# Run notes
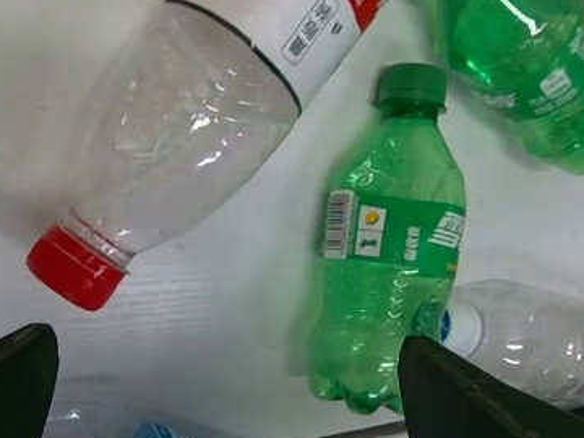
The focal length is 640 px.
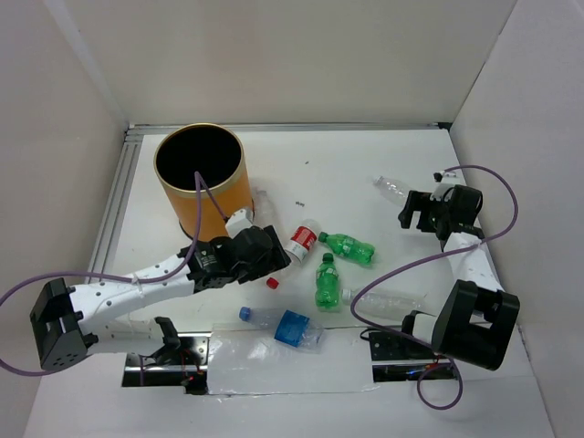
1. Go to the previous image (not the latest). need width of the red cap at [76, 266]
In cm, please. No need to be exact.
2 cm
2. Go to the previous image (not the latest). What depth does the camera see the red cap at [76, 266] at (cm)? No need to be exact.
21 cm
